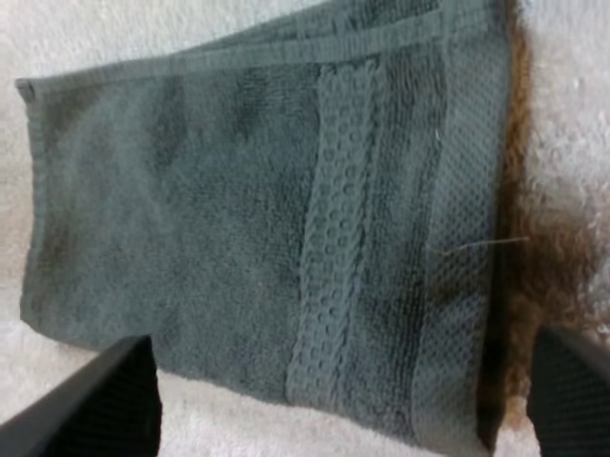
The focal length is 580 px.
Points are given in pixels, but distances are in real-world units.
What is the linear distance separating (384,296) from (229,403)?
11.2cm

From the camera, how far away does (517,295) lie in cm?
17.3

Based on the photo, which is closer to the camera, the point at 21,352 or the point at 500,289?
the point at 500,289

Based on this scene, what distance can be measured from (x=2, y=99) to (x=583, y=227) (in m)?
0.372

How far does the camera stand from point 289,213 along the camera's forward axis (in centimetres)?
21.9

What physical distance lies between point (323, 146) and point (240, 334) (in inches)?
3.33

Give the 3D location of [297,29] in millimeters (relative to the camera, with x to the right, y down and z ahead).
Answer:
(-5, -78, 219)

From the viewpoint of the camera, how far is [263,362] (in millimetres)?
229

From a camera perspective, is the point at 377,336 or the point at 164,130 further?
the point at 164,130

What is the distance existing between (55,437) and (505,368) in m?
0.141

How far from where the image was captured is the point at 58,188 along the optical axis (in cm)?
34.8

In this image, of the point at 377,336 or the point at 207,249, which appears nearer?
the point at 377,336

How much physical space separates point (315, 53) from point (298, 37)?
0.011 meters

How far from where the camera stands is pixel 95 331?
324 mm

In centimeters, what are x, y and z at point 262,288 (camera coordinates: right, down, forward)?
(-1.9, 2.0, 22.8)

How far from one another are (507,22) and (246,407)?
0.601ft

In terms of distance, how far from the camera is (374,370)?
0.620ft

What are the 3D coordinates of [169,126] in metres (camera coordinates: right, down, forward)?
(-0.067, -0.053, 0.274)

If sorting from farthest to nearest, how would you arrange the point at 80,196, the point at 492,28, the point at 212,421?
the point at 80,196, the point at 212,421, the point at 492,28

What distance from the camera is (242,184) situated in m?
0.239

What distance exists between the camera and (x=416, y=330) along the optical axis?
0.587 ft

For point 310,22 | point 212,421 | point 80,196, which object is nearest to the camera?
point 310,22

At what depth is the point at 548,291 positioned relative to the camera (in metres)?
0.167
